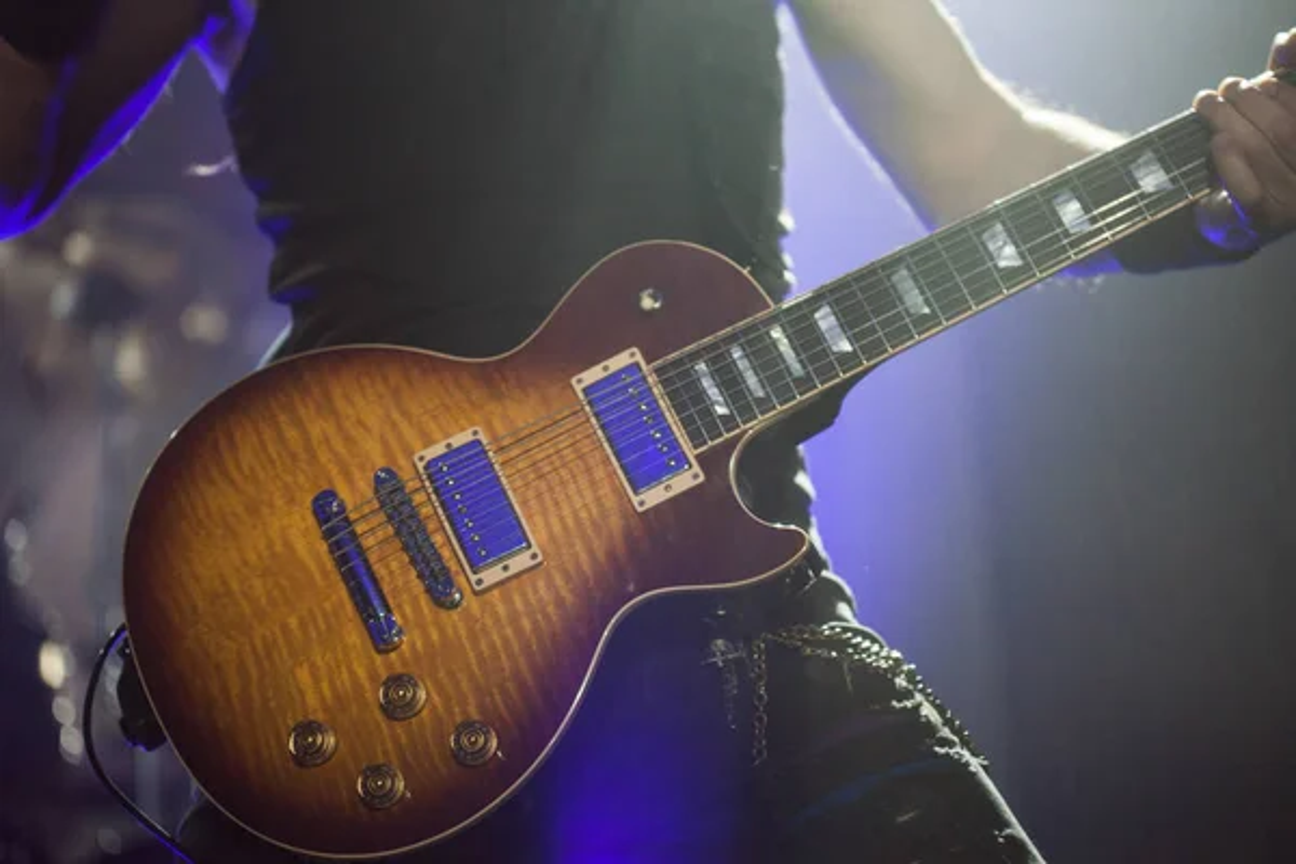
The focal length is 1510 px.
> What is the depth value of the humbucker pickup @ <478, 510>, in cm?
88.7
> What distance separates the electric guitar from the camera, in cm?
89.3
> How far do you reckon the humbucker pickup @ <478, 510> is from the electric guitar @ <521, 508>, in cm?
2.6
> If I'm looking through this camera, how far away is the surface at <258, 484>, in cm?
87.9
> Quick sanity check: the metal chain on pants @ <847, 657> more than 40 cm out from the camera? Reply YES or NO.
YES
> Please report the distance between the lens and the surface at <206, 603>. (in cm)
85.5
